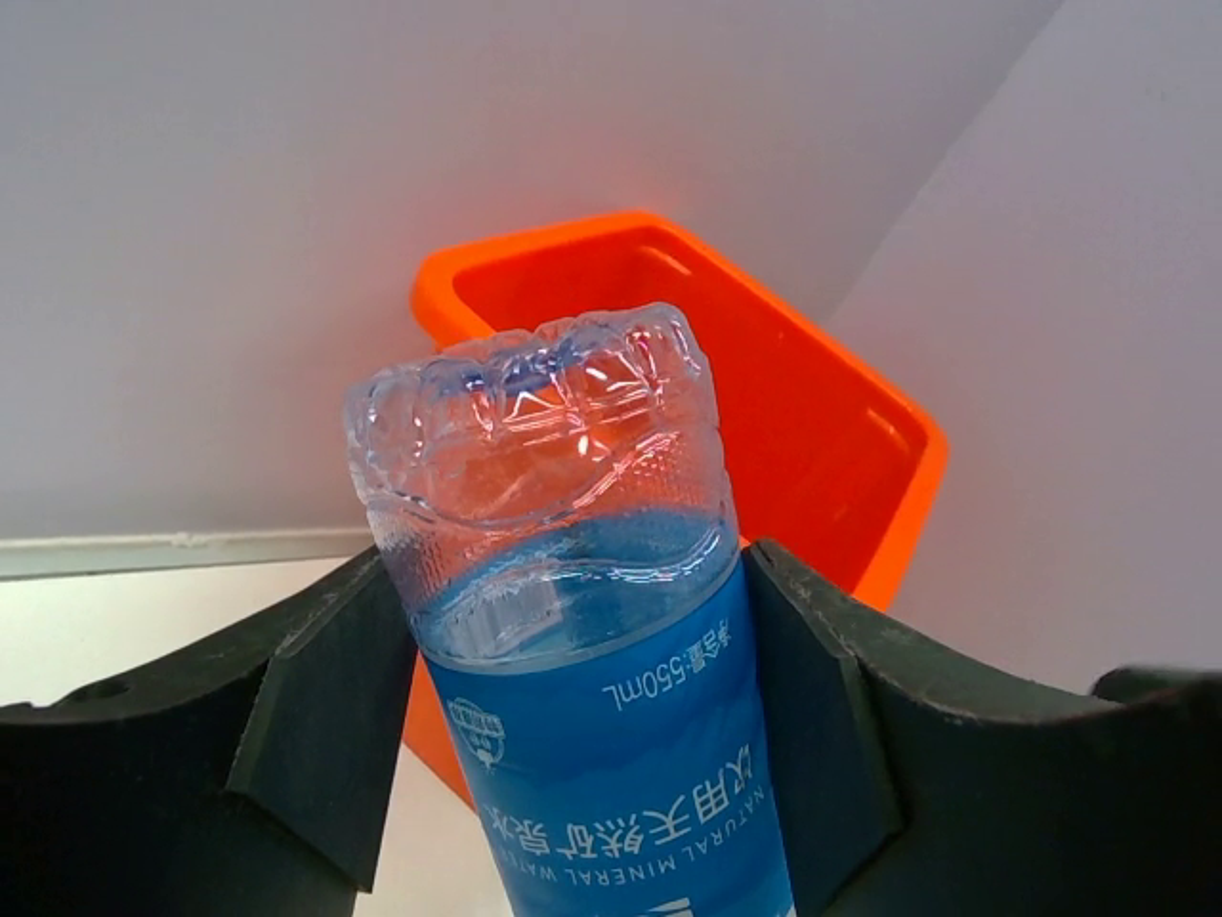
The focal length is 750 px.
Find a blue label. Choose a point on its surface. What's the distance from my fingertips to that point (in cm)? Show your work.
Where the fingertips would meet: pixel (586, 551), depth ≈ 14.9 cm
Blue label: pixel (617, 765), depth ≈ 11.1 cm
Ahead = object depth − fingertip depth = 11.1 − 14.9 = -3.8 cm
Right of the fingertips ≈ 0.6 cm
Down from the fingertips ≈ 2.8 cm
Straight-line distance = √(ahead² + right² + down²) = √((-3.8)² + 0.6² + 2.8²) = 4.8 cm
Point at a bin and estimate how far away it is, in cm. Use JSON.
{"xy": [833, 459], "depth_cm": 57.8}
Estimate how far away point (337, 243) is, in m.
0.51
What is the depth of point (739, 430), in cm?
60.9
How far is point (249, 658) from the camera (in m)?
0.09
